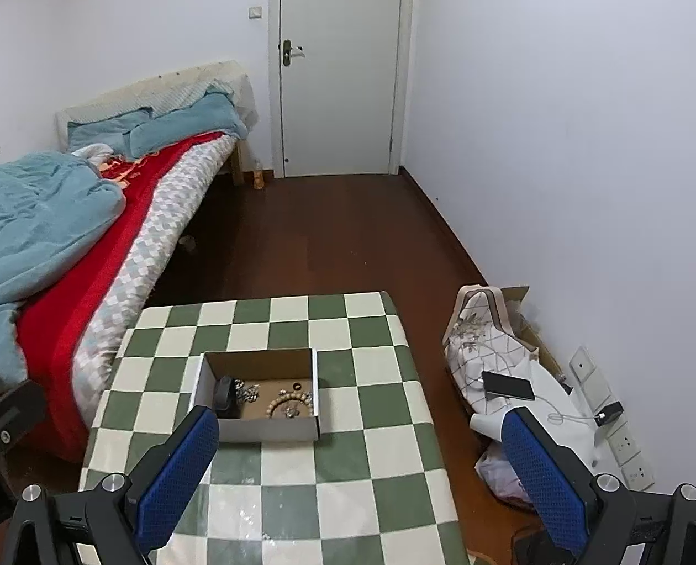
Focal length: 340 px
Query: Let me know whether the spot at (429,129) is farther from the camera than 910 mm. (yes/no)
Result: Yes.
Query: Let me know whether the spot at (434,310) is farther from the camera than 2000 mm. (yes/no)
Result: No.
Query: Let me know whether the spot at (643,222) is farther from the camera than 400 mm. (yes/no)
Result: Yes.
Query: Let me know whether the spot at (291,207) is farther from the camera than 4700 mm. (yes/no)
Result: No.
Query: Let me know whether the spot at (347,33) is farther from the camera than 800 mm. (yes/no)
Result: Yes.
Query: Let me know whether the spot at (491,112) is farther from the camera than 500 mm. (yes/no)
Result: Yes.
